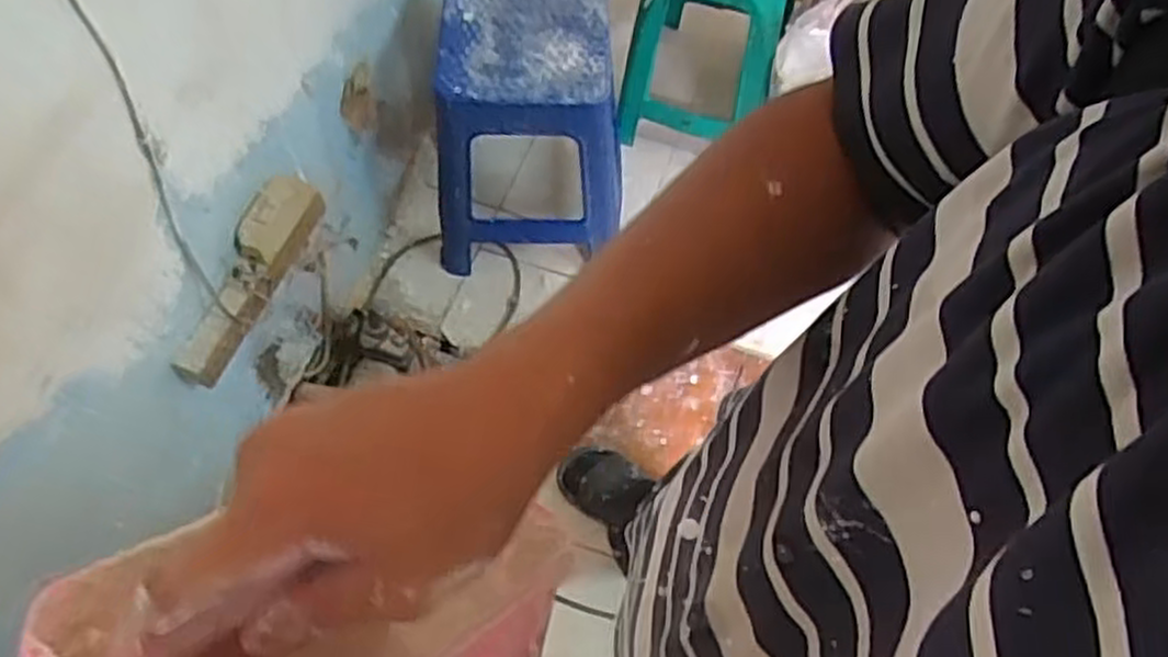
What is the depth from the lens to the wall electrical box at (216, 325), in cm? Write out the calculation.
Edge pixels: (259, 272), (187, 382)
Real size across the view ≈ 18.8 cm
Size in pixels = √((259 − 187)² + (382 − 272)²) = 131 px
Focal length ≈ 860 px
Distance from the camera = focal length × real size ÷ size in pixels = 860 × 18.8 ÷ 131 = 123.4 cm
